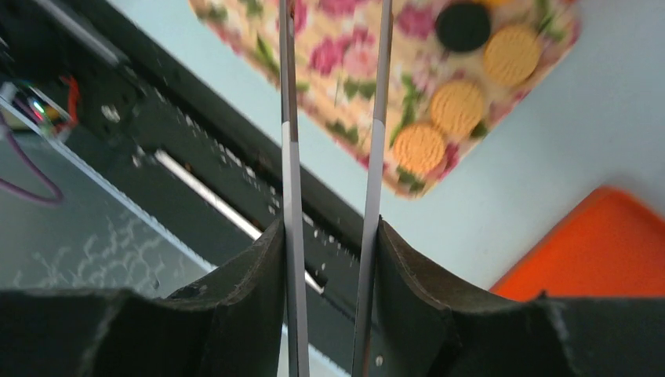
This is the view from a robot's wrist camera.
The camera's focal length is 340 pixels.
Query: Could you work out how far sideways the hand has to go to line up with the black cookie at <463, 20>? No need to be exact.
Result: 111 mm right.
Query: What lateral offset separates the floral tray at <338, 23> from the gripper's fingertips? No need to be exact.
Result: 5 mm right.
Query: tool tip to the orange cookie at <419, 147>, distance please
No need to be exact.
Result: Roughly 193 mm.
Query: How far is the floral tray from where the picture was taken? No need to be exact.
Result: Roughly 307 mm.
